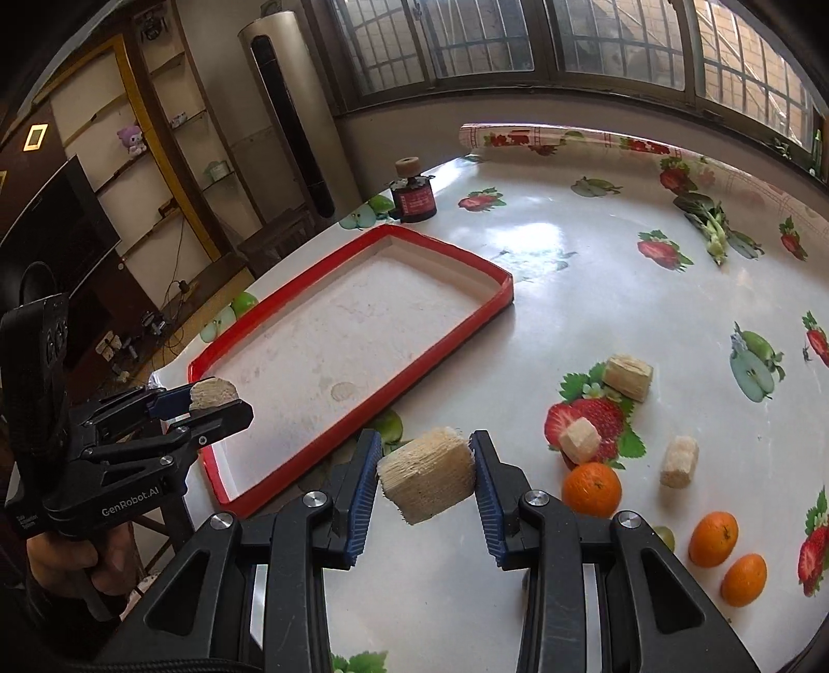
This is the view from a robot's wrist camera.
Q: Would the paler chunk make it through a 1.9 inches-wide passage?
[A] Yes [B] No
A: A
